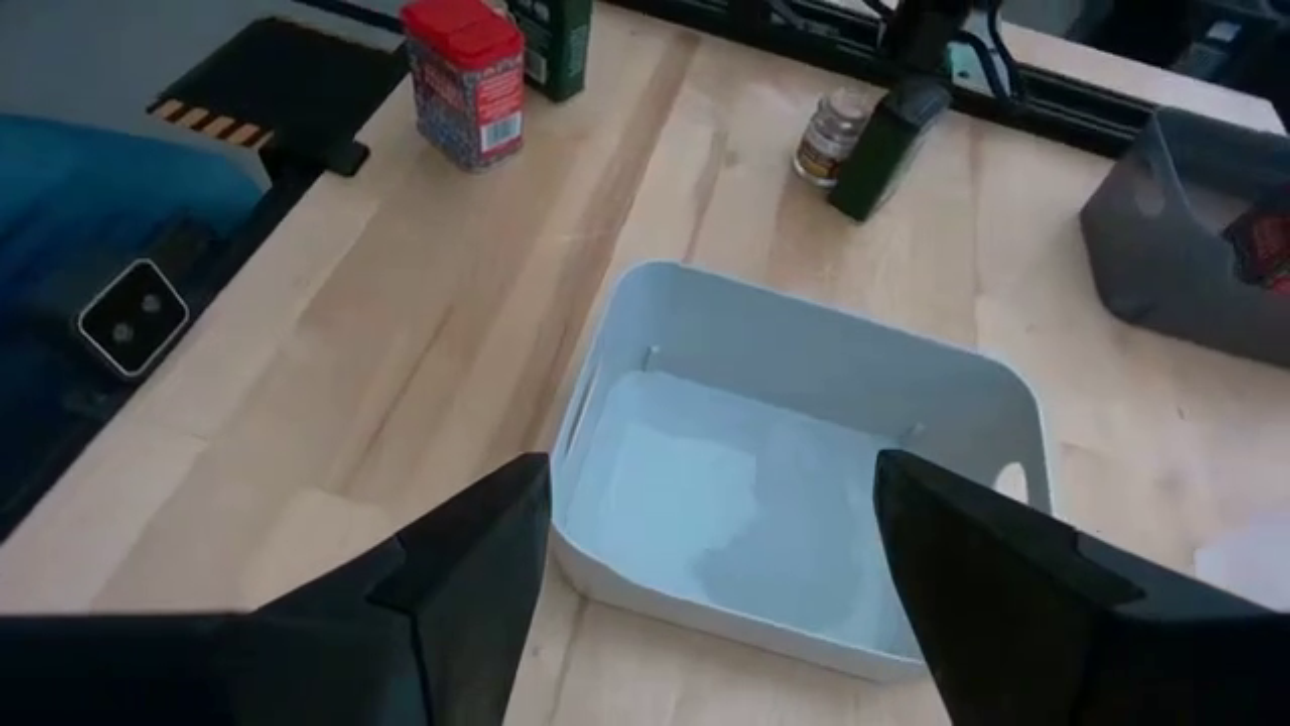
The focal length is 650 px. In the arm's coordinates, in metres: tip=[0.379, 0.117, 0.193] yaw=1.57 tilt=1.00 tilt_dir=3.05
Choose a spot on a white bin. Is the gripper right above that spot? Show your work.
White bin: at (750, 390)
Where the gripper would land: (614, 691)
Offset right in the image ≈ 0.067 m
Offset up in the image ≈ 0.145 m
Image right, in the arm's axes = (cos(yaw), sin(yaw)) = (cos(1.57), sin(1.57)) = (0.001, 1.000)
Image up, in the arm's axes = (-sin(yaw), cos(yaw)) = (-1.000, 0.001)
Move = offset right × image right + offset up × image up = 0.067 × (0.001, 1.000) + 0.145 × (-1.000, 0.001) = (-0.145, 0.067) m
Goal = tip + move = (0.379, 0.117) + (-0.145, 0.067) = (0.234, 0.184) m
Distance to move = √((-0.145)² + 0.067²) = 0.160 m
Lined up (within 0.02 m)? 0.160 ≥ 0.02, so no
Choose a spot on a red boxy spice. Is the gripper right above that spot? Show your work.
Red boxy spice: at (464, 41)
Where the gripper would land: (614, 691)
Offset right in the image ≈ -0.101 m
Offset up in the image ≈ 0.303 m
Image right, in the arm's axes = (cos(yaw), sin(yaw)) = (cos(1.57), sin(1.57)) = (0.001, 1.000)
Image up, in the arm's axes = (-sin(yaw), cos(yaw)) = (-1.000, 0.001)
Move = offset right × image right + offset up × image up = -0.101 × (0.001, 1.000) + 0.303 × (-1.000, 0.001) = (-0.303, -0.101) m
Goal = tip + move = (0.379, 0.117) + (-0.303, -0.101) = (0.076, 0.016) m
Distance to move = √((-0.303)² + (-0.101)²) = 0.319 m
Lined up (within 0.02 m)? 0.319 ≥ 0.02, so no
